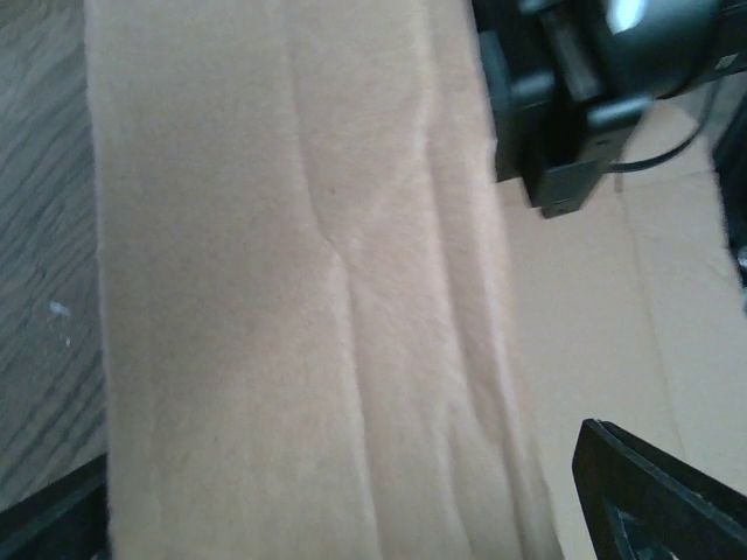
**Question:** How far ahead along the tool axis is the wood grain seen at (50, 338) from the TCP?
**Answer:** 12.8 cm

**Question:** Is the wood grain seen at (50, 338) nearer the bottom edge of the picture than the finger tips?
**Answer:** no

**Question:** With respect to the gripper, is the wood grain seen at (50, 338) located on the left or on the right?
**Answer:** left

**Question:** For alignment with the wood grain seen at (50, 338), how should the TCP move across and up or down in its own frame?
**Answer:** left: 17.0 cm, down: 5.3 cm

